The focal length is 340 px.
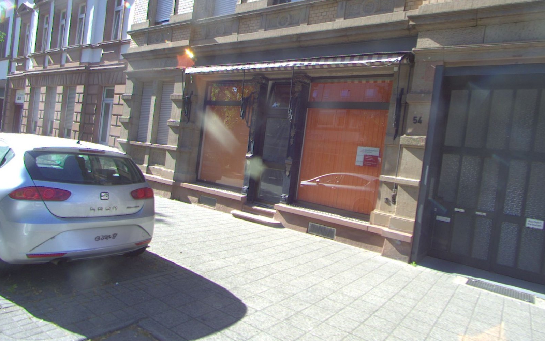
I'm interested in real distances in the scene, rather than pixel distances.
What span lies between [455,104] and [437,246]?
2.76m

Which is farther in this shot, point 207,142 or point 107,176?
point 207,142

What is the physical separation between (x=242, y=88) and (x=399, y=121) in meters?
4.93

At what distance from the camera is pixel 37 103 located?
17.6 m

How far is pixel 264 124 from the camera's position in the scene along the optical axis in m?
8.86

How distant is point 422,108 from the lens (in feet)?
19.9

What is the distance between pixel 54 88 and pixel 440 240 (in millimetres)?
17441

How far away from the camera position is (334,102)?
7.92 meters

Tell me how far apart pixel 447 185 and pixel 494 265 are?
5.27ft

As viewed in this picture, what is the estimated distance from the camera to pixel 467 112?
6.31 meters

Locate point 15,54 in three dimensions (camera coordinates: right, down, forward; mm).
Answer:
(-14225, -6219, 19680)

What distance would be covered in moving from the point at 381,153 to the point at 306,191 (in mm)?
2059

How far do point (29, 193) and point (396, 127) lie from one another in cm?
566

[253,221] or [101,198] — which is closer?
[101,198]

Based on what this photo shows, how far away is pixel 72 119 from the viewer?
1518 cm

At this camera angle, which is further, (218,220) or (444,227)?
(218,220)

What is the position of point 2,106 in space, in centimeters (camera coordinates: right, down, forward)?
(-1761, -400, 2318)

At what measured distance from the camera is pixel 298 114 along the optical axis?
804 cm

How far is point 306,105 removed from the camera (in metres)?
8.14

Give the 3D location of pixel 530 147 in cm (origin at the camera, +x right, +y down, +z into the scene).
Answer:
(458, -38, 570)

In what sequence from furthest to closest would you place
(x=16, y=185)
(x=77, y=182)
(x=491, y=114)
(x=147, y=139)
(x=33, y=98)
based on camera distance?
(x=33, y=98) > (x=147, y=139) > (x=491, y=114) > (x=77, y=182) > (x=16, y=185)

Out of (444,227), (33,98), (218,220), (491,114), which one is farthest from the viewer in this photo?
(33,98)

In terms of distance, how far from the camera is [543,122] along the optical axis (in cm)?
561
